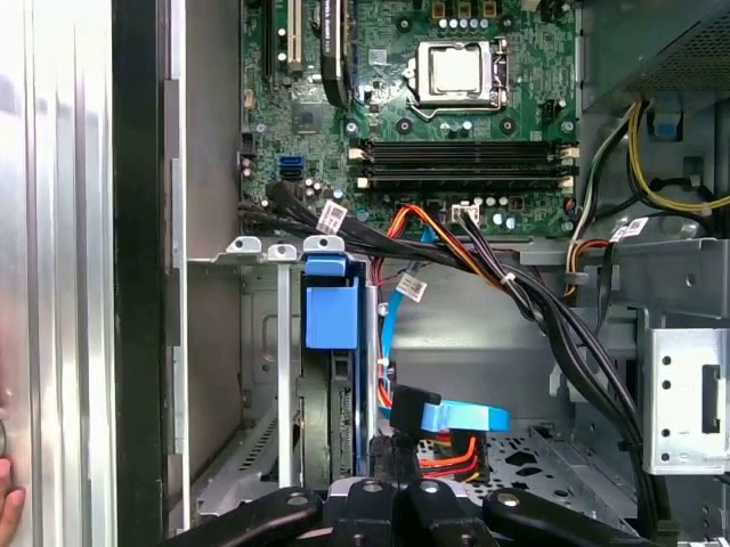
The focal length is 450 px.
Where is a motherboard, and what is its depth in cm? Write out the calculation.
Position in the image: (381, 105)
Edges: (242, 118), (575, 118)
Size in the image = 575 − 242 = 333 px
Physical size ≈ 24.3 cm
Depth = focal length × physical size / size in the image = 450 × 24.3 / 333 = 32.8 cm
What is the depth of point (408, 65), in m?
0.33
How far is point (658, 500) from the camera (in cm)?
20.3
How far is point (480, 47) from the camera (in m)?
0.32
